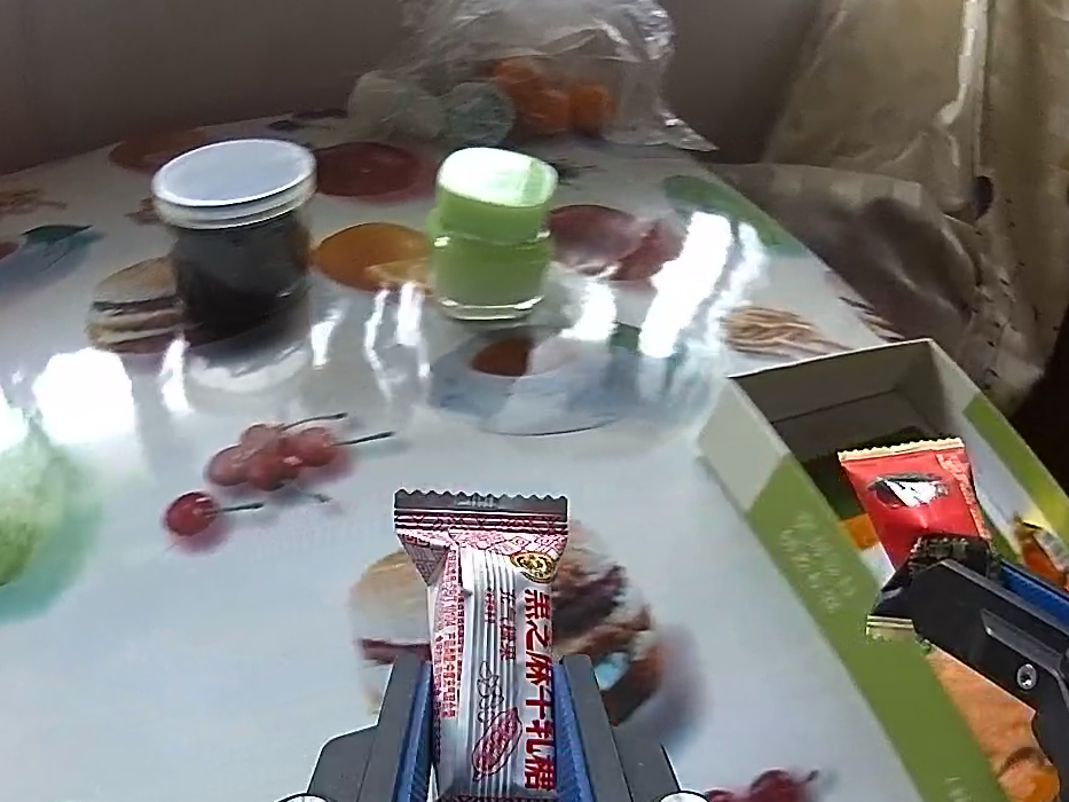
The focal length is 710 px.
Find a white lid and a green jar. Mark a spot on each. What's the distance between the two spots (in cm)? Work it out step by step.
White lid: pixel (236, 177), depth: about 26.1 cm
Green jar: pixel (493, 235), depth: about 27.3 cm
Offset across the image: about 11.1 cm
Depth offset = 27.3 - 26.1 = 1.2 cm
Straight-line distance = sqrt(offset across the image^2 + depth offset^2) = sqrt(11.1^2 + 1.2^2) = 11.2 cm
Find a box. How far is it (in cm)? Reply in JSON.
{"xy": [823, 567], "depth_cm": 21.7}
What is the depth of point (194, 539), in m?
0.22
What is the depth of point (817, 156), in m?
0.62
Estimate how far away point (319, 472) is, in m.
0.24
